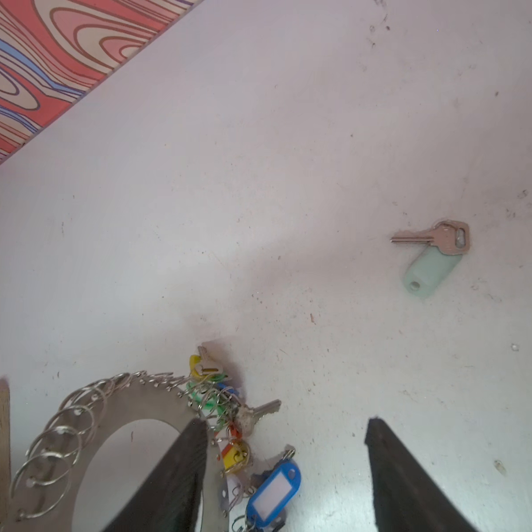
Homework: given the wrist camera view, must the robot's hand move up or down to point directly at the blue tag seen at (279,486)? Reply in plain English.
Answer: Head down to aim at the blue tag seen at (279,486).
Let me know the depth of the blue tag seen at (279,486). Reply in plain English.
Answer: I'd estimate 23.5 cm.
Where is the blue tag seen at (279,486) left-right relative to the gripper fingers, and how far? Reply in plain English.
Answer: Looks like 0.5 cm left.
